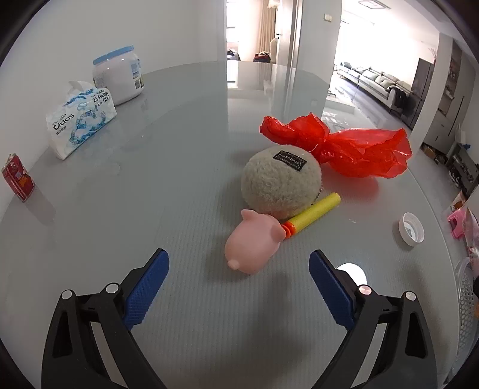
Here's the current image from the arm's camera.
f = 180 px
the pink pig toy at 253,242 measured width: 31 millimeters
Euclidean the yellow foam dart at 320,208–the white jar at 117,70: 524 millimeters
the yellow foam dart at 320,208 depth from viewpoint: 150 millimeters
